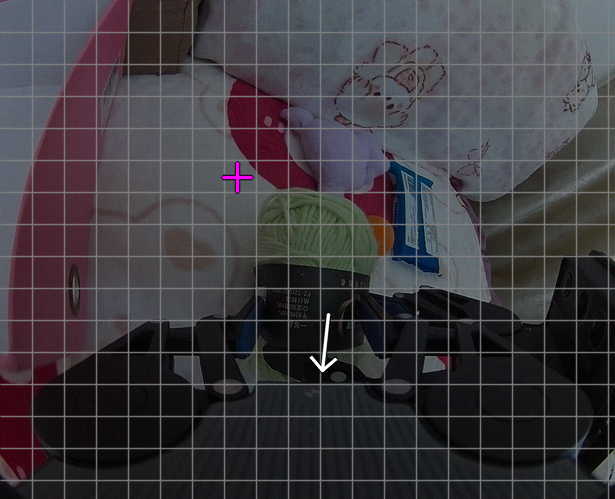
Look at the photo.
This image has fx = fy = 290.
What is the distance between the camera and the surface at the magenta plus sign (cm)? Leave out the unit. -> 22.0
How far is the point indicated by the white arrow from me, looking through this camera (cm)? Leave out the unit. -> 12.3
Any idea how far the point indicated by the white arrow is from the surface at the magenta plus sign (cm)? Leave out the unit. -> 15.9
